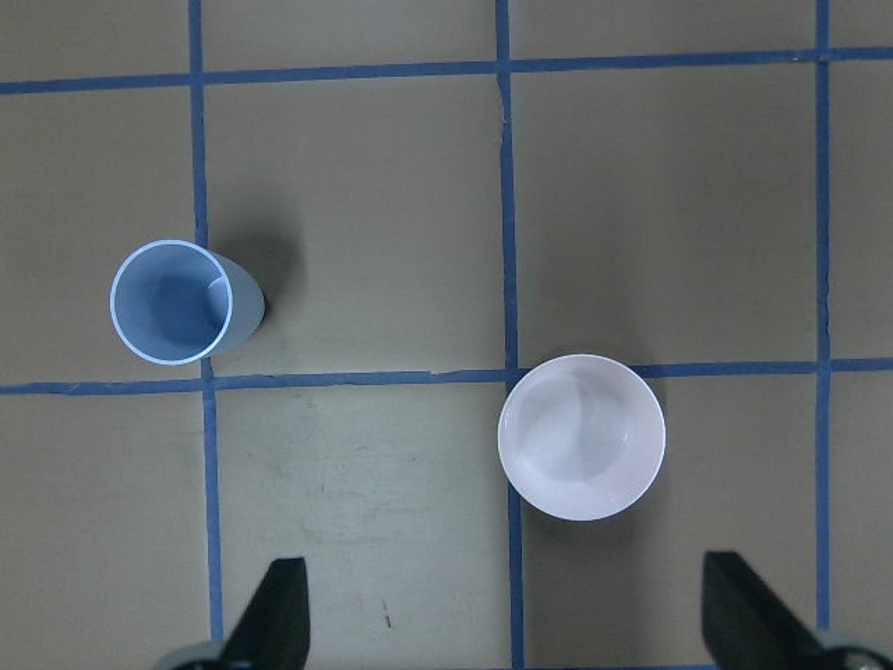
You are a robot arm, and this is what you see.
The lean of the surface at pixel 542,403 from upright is 78 degrees.
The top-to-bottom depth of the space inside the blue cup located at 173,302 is 10.1 cm.
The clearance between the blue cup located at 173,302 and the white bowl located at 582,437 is 18.8 cm.
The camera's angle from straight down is 3 degrees.
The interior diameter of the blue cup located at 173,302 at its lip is 7.2 cm.
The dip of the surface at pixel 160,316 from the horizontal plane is 84 degrees.
